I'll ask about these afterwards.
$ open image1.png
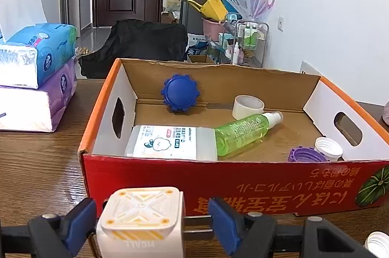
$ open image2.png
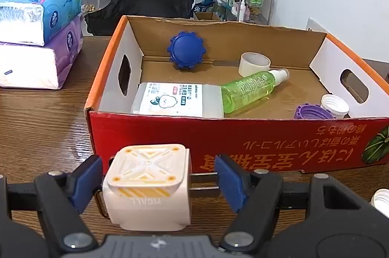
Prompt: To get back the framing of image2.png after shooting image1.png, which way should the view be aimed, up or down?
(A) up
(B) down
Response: B

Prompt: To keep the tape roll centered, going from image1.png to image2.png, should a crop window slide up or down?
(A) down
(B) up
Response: B

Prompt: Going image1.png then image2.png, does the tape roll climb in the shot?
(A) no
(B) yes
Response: B

